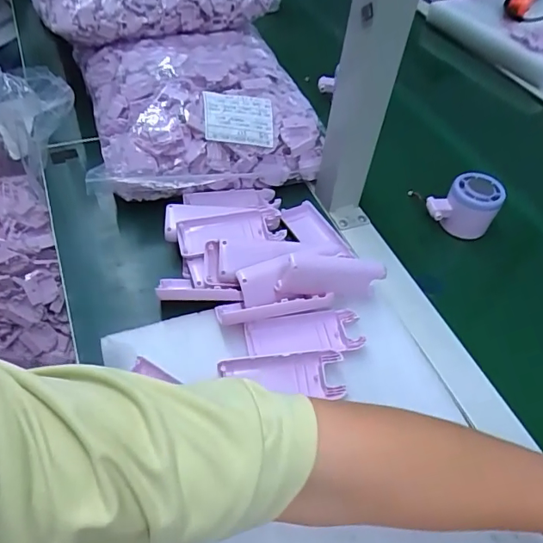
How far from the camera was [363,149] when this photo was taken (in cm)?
52.7

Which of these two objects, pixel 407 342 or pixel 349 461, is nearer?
pixel 349 461

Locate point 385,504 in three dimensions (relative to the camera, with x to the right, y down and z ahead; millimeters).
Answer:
(62, 126, 258)

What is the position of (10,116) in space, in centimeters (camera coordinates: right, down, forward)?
(-33.2, -19.7, 60.7)

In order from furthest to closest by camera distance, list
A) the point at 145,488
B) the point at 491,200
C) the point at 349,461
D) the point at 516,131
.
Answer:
the point at 516,131 > the point at 491,200 > the point at 349,461 > the point at 145,488

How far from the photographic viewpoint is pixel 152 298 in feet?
1.517

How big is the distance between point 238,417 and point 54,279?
15.98 inches

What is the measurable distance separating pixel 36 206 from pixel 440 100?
3.089 feet

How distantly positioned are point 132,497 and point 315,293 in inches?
10.82

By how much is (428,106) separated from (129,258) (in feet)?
2.997

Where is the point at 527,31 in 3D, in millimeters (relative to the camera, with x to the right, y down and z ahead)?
(421, -394, 824)

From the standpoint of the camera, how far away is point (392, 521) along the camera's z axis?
0.881 ft

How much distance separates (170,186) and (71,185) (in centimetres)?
14.8

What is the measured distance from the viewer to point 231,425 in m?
0.224

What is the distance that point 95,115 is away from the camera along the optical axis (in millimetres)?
572

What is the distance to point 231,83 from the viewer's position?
0.564m

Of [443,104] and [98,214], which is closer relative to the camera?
[98,214]

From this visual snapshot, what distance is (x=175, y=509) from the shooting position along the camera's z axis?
0.196 meters

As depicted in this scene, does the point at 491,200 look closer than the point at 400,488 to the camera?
No

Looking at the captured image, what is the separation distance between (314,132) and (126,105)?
21.4cm

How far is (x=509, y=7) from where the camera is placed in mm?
848

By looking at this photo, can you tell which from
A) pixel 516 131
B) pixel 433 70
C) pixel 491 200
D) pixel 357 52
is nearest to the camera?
pixel 357 52

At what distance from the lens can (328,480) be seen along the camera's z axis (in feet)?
0.789
